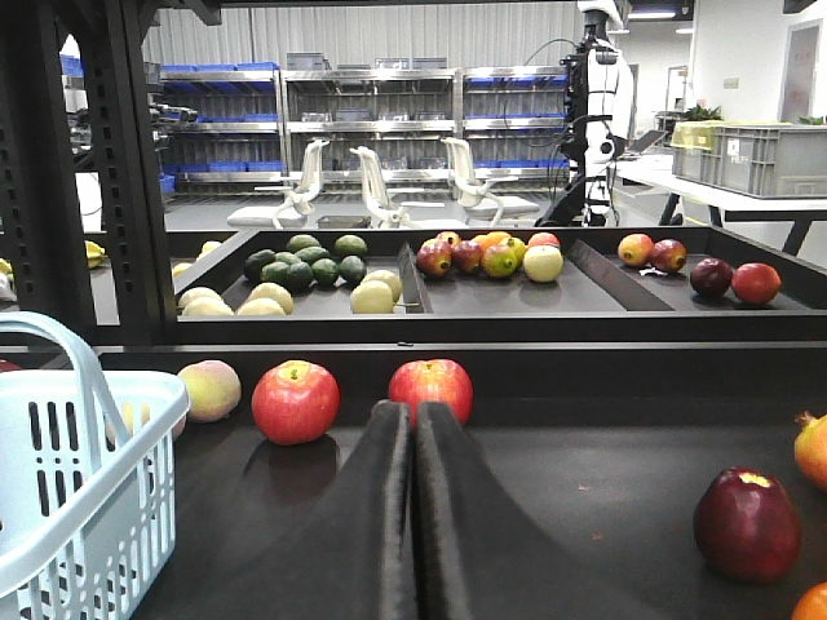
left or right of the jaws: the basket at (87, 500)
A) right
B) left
B
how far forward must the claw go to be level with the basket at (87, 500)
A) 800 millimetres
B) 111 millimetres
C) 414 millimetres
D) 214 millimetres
D
